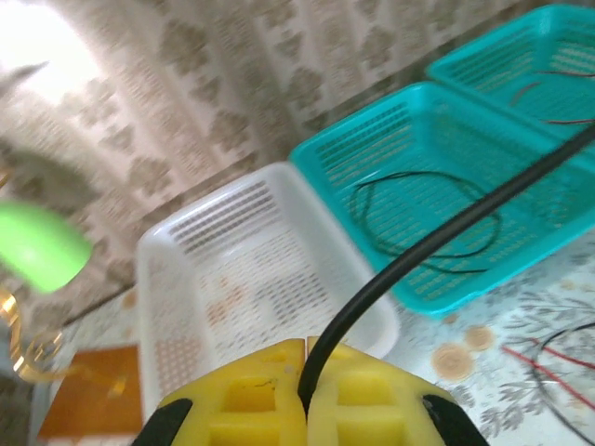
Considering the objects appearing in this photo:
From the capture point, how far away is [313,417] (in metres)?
0.058

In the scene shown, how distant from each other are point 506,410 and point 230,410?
387 mm

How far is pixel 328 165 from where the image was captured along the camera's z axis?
0.606m

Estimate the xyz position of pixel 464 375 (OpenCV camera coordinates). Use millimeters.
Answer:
(175, 162, 383)

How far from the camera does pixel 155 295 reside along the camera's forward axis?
48.4cm

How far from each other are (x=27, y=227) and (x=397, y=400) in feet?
1.491

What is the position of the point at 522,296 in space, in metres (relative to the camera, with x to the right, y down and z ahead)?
(0.258, 0.085, 0.417)

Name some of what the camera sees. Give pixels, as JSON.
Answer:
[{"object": "black cable", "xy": [437, 234]}]

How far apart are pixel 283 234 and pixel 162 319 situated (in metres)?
0.227

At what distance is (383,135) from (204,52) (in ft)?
1.014

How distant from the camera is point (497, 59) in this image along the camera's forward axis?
0.641 metres

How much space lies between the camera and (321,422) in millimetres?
57

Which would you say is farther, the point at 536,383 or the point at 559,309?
the point at 559,309

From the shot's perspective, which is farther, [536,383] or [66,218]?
[66,218]

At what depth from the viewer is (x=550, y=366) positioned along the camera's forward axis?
363 mm

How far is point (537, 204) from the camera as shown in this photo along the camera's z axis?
45.7 cm

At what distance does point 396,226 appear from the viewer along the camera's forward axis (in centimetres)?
53.9

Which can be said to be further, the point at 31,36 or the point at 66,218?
the point at 66,218
